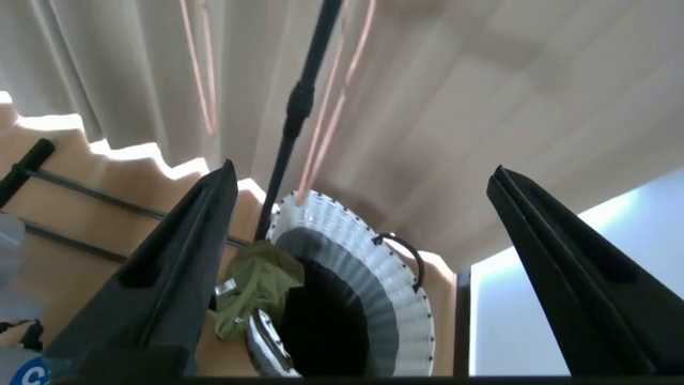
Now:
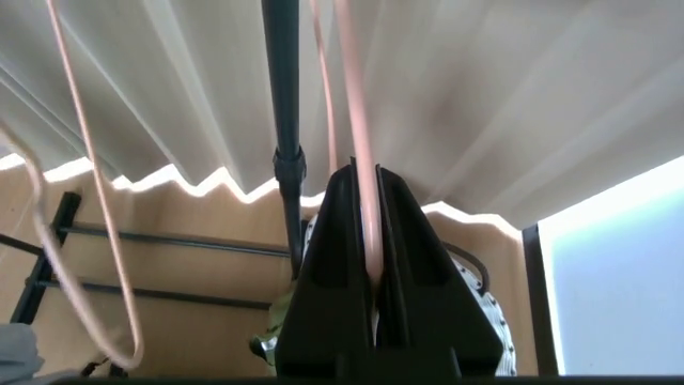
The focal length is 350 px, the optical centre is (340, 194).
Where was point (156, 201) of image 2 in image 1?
[128, 172]
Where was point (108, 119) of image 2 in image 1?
[120, 76]
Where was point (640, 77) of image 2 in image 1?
[555, 142]
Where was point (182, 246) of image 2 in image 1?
[142, 218]
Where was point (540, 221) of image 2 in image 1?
[473, 265]
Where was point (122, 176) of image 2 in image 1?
[104, 141]
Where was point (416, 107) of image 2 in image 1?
[387, 129]
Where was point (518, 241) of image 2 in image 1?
[453, 284]
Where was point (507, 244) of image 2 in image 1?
[443, 286]
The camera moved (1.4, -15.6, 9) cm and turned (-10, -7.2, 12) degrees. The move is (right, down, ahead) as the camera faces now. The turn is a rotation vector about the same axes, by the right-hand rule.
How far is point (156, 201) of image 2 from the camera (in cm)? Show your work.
Match in image 1: (128, 172)
Lens distortion: small
Corrected for the turn = (128, 172) rotated by (10, 7.2, -12) degrees = (175, 152)
Shift in y = 152 − 201 = -49 px
Pixels from centre = 152 − 194 = -42 px
Depth = (focal length × move down − pixels from centre × move ahead) ÷ shift = (350 × (-15.6) − (-42) × 9) ÷ (-49) = (-5460 − (-378)) ÷ (-49) = -5082 ÷ (-49) = 103.7 cm
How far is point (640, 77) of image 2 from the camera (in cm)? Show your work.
Match in image 1: (555, 142)
Lens distortion: small
Corrected for the turn = (555, 142) rotated by (10, 7.2, -12) degrees = (610, 13)
Shift in y = 13 − 77 = -64 px
Pixels from centre = 13 − 194 = -181 px
Depth = (focal length × move down − pixels from centre × move ahead) ÷ shift = (350 × (-15.6) − (-181) × 9) ÷ (-64) = (-5460 − (-1629)) ÷ (-64) = -3831 ÷ (-64) = 59.9 cm
